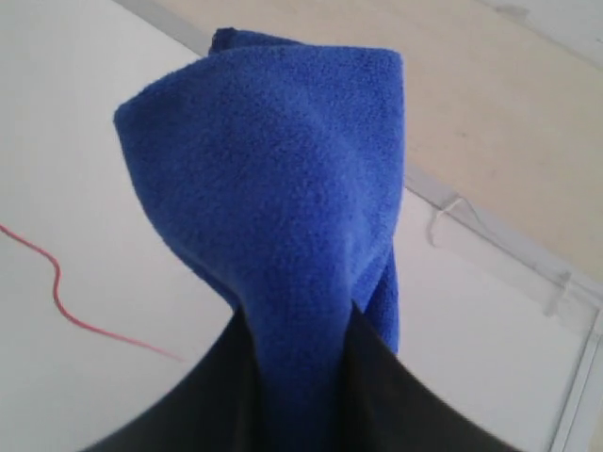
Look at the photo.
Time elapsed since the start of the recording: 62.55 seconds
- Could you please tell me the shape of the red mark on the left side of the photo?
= A thin, wavy line
- Depth check: is the blue cloth @ 284,217 in front of the whiteboard @ 490,340 from the camera's point of view?
= Yes.
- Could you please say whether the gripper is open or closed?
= Closed, holding the cloth
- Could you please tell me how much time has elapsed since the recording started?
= 62.55 seconds have elapsed since the recording started.
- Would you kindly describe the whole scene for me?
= A bunched blue cloth is held by dark, blurry gripper fingers at the bottom of the photo. Behind it is a white surface with a thin red line on the left. A grey edge with a clear piece attached runs diagonally along the white surface, with a beige surface beyond it.
